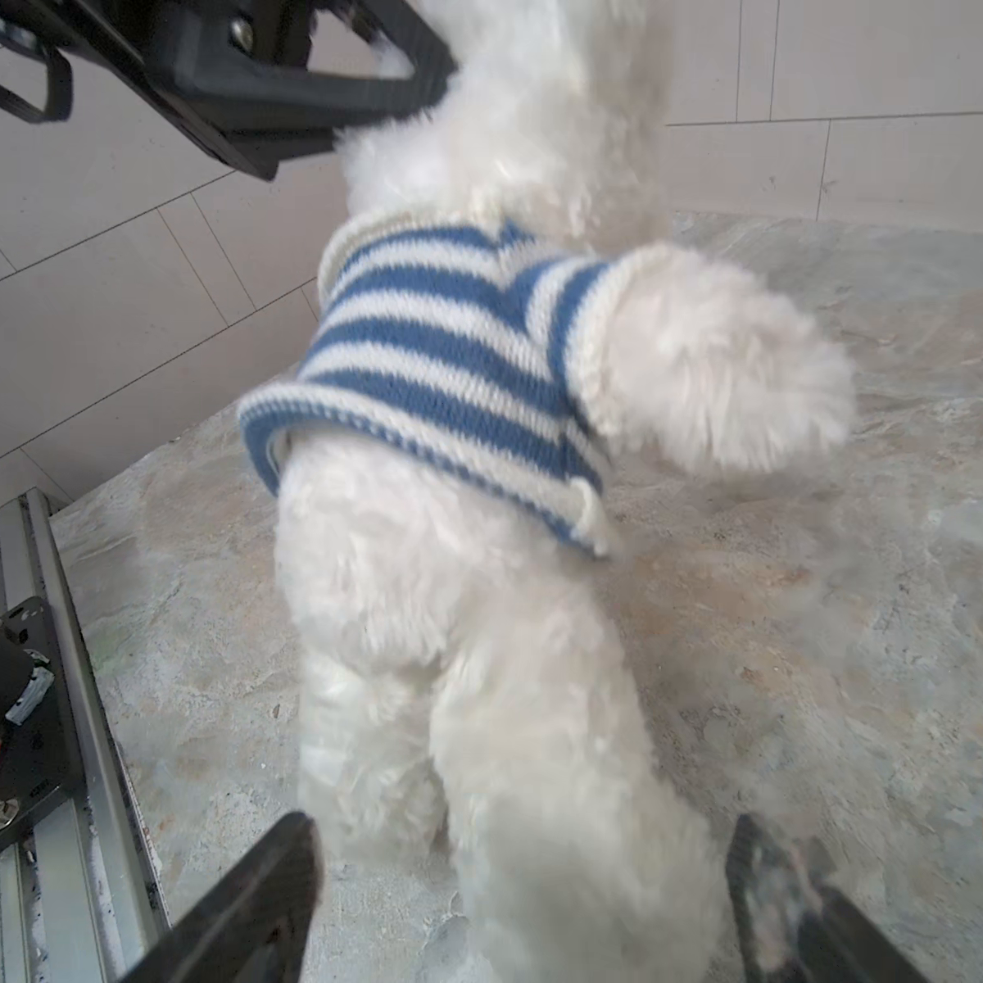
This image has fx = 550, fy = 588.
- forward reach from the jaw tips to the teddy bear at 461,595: 4.8 centimetres.
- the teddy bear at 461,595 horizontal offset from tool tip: 1.0 centimetres to the left.
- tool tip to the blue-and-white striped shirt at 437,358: 9.6 centimetres.
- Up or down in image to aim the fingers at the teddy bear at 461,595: Up.
